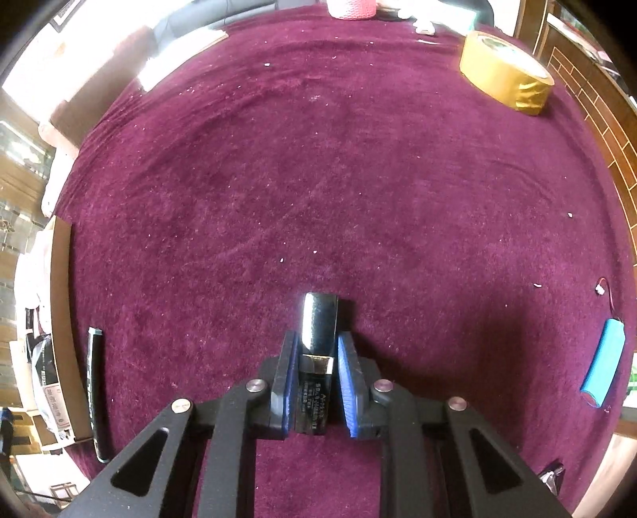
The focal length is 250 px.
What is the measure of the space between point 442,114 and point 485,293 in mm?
154

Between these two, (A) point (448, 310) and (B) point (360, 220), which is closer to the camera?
(A) point (448, 310)

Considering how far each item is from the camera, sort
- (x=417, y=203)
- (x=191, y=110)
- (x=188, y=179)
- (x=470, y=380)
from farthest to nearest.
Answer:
(x=191, y=110) > (x=188, y=179) > (x=417, y=203) > (x=470, y=380)

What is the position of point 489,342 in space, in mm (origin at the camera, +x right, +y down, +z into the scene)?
(106, 40, 116)

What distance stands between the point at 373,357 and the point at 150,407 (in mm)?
179

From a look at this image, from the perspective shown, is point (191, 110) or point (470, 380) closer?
point (470, 380)

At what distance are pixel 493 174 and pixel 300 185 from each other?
5.82 inches

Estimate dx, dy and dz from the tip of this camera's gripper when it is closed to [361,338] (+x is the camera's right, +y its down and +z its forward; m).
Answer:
(0.025, -0.001, 0.003)

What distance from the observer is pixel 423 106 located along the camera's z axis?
0.530 feet

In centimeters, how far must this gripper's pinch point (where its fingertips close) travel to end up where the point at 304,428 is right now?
4.8

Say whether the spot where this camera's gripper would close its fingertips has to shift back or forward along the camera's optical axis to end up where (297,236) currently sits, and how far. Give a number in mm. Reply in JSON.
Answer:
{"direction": "forward", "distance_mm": 24}

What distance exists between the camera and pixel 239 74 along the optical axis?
0.722 ft

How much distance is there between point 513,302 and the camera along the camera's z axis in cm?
11.7

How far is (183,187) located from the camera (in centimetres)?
18.5

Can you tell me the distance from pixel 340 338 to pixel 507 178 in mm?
173

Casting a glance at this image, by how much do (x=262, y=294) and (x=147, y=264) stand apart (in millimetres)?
116

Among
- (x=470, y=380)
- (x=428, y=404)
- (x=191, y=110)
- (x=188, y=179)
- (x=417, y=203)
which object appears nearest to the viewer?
(x=428, y=404)

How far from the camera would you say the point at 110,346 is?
166mm

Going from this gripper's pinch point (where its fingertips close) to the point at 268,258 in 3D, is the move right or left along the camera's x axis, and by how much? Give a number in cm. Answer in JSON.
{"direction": "left", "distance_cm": 3.0}

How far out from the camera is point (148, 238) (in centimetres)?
18.1

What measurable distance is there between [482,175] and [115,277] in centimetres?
33.0

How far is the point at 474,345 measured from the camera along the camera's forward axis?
0.118m

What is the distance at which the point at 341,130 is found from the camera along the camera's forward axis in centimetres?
16.8

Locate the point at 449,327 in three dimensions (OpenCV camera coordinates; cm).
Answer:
(7.8, 3.0, 12.4)

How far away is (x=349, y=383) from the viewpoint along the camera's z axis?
8.4 centimetres

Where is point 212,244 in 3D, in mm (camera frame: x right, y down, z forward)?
(-73, -22, 164)

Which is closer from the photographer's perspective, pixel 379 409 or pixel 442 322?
pixel 379 409
